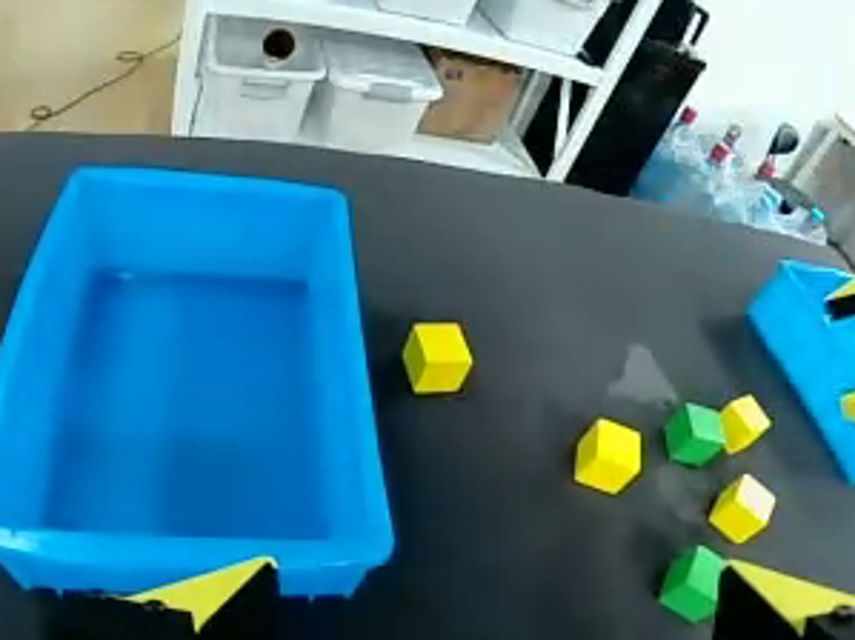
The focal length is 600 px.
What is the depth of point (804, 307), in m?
0.522
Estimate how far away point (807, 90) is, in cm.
219.8
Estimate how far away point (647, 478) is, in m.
0.388
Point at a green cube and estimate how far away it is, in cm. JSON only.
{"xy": [693, 578], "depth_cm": 30.8}
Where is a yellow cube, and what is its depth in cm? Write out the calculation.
Pixel: (613, 444)
Opposite edges: (597, 489), (619, 424)
Span in pixels = sqrt((619 - 597)**2 + (489 - 424)**2) = 69 px
Real span ~ 4.2 cm
Depth = focal length * real span / span in pixels = 600 * 4.2 / 69 = 36.5 cm
